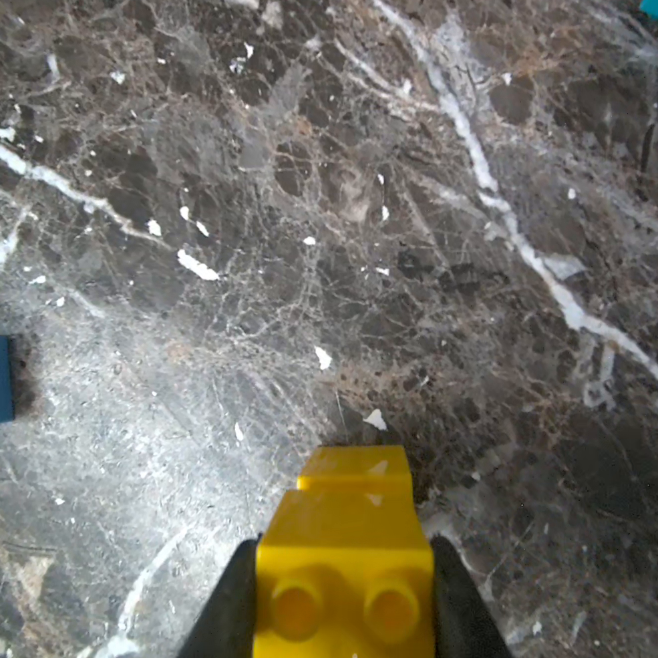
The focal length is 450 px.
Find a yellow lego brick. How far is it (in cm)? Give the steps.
Position in the image: (344, 638)
Opposite edges: (256, 571), (431, 571)
Apparent span = 431 − 256 = 175 px
Real span ≈ 3.1 cm
Distance = focal length × real span / apparent span = 450 × 3.1 / 175 = 8.0 cm
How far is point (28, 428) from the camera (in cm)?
17.4
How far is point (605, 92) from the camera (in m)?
0.163
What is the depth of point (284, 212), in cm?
17.0
